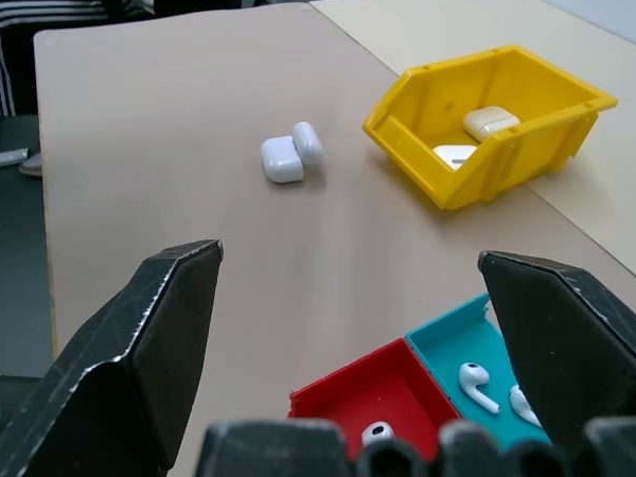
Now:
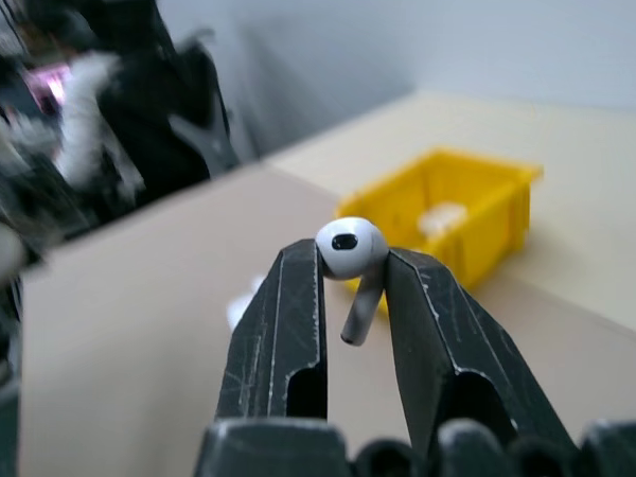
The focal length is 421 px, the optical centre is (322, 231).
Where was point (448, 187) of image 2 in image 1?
[509, 92]
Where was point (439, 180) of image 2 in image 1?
[502, 82]
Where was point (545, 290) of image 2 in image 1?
[566, 214]
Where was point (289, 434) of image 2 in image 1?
on the gripper
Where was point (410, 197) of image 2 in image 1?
[469, 89]
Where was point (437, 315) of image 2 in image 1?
on the gripper
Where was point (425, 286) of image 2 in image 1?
on the gripper
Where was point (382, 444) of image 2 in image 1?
on the gripper
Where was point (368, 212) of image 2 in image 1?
[428, 90]
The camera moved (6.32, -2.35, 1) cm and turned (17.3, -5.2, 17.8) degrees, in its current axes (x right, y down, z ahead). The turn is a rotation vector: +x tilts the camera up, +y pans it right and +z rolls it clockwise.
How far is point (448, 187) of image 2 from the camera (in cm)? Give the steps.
Match in image 1: (509, 92)
Lens distortion: small
Corrected for the turn = (509, 92) rotated by (-17.3, 5.2, -17.8) degrees = (510, 165)
Shift in x = 510 - 448 = 62 px
Pixels from centre = 510 - 322 = 188 px
Depth = (focal length * move right - pixels from centre * move ahead) / shift = (421 * 6.32 - 188 * 1) / 62 = (2660.72 - 188) / 62 = 2472.72 / 62 = 39.9 cm
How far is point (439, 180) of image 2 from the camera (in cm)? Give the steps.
Match in image 1: (502, 82)
Lens distortion: small
Corrected for the turn = (502, 82) rotated by (-17.3, 5.2, -17.8) degrees = (499, 159)
Shift in x = 499 - 439 = 60 px
Pixels from centre = 499 - 322 = 177 px
Depth = (focal length * move right - pixels from centre * move ahead) / shift = (421 * 6.32 - 177 * 1) / 60 = (2660.72 - 177) / 60 = 2483.72 / 60 = 41.4 cm
